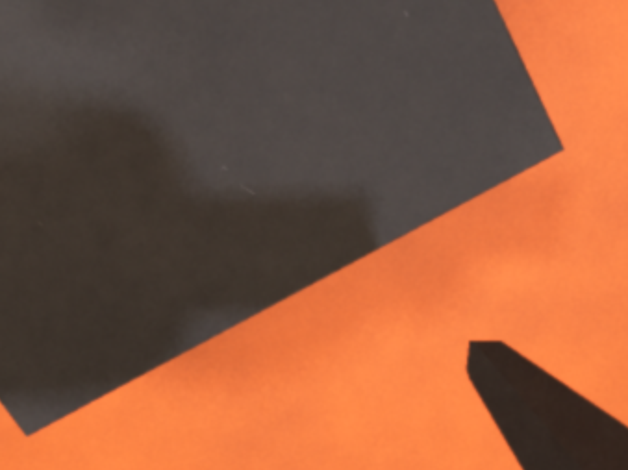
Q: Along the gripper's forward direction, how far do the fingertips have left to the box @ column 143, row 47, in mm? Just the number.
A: 34
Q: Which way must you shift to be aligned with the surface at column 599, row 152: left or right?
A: right
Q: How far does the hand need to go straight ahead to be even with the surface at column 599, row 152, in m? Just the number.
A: 0.071
